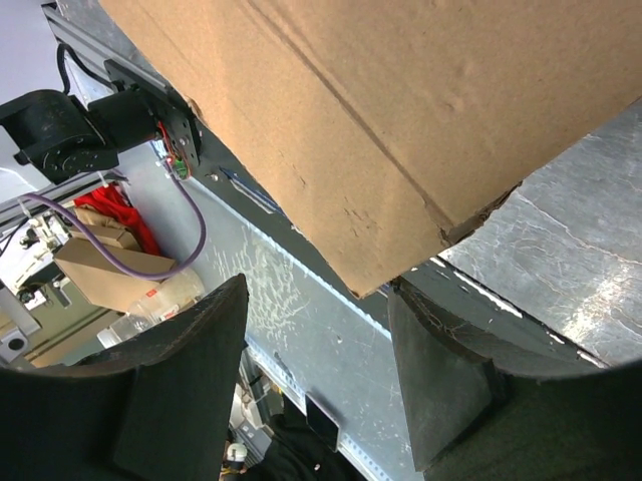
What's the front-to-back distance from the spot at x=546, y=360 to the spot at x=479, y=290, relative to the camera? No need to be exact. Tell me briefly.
18 cm farther.
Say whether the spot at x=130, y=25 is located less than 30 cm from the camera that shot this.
yes
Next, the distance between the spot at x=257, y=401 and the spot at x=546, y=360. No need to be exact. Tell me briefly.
About 98 cm apart.
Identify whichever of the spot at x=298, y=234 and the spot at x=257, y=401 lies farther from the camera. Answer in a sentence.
The spot at x=257, y=401 is more distant.
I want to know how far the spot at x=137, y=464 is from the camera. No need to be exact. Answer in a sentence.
It's 7 cm away.
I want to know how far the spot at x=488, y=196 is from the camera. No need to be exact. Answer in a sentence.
I'd say 10 cm.
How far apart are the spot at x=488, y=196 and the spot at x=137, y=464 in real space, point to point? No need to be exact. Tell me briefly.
About 9 cm.
